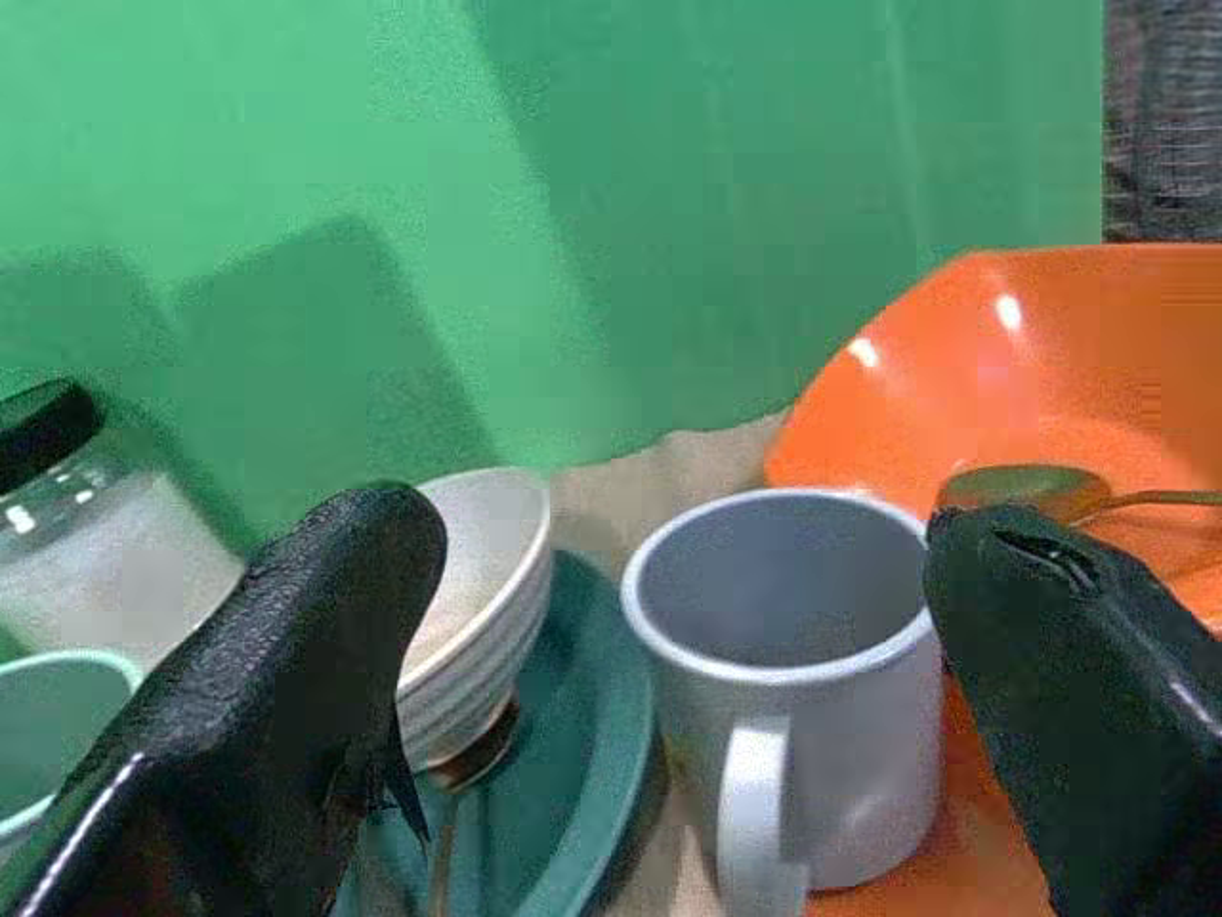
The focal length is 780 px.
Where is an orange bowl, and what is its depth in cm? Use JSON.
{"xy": [1058, 354], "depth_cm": 30.9}
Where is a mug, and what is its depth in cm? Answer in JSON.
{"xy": [774, 602], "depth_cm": 22.7}
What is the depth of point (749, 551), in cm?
22.7
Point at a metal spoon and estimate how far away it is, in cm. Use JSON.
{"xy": [1072, 495], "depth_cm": 28.2}
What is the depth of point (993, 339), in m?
0.320
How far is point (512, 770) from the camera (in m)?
0.277
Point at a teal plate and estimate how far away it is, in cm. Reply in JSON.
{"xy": [545, 822], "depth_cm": 25.7}
